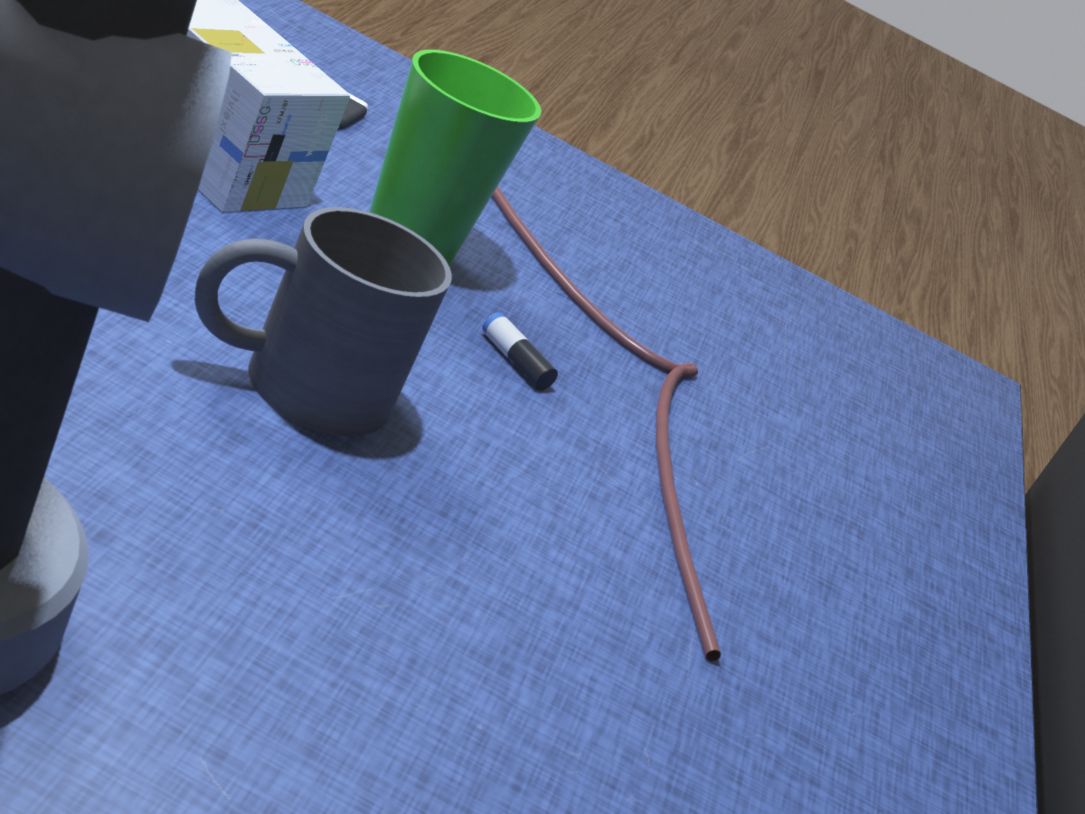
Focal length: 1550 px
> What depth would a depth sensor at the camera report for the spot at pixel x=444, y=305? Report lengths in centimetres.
I'd estimate 83.9 cm.
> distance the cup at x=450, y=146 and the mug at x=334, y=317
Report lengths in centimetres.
About 17.5 cm, straight-line.
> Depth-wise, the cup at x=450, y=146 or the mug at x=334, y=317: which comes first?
Going with the mug.
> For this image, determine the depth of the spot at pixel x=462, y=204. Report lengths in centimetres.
Approximately 82.9 cm.
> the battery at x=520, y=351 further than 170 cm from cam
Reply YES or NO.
NO
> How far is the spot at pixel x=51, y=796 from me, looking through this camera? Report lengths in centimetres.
Estimated at 47.4 cm.
